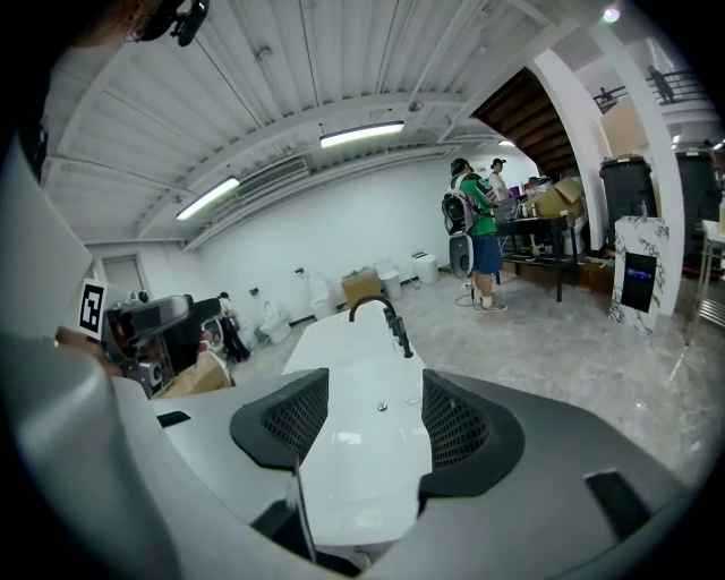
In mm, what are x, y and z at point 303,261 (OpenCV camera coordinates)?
(-1412, -569, 3358)

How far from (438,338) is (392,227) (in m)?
2.558

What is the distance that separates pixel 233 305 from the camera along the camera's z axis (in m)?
3.326

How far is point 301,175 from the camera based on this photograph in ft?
8.226

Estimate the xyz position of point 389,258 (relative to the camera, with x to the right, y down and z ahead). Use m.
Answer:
(0.350, -0.603, 3.405)

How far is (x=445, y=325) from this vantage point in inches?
70.33

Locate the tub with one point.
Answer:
(363,453)

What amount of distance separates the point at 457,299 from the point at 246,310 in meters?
4.223

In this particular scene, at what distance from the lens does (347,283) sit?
2.775 m

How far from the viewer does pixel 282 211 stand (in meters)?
3.107

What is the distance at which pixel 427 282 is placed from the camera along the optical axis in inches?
128.56

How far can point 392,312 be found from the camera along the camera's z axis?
77.7 centimetres

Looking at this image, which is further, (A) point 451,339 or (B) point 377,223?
(B) point 377,223

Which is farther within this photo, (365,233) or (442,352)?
(365,233)

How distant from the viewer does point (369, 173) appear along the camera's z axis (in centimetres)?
317.8

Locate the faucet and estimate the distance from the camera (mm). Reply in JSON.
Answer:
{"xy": [399, 329], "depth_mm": 684}

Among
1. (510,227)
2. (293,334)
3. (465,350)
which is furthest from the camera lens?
(293,334)

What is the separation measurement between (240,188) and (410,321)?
10.921 feet

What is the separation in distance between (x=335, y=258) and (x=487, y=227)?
9.020ft
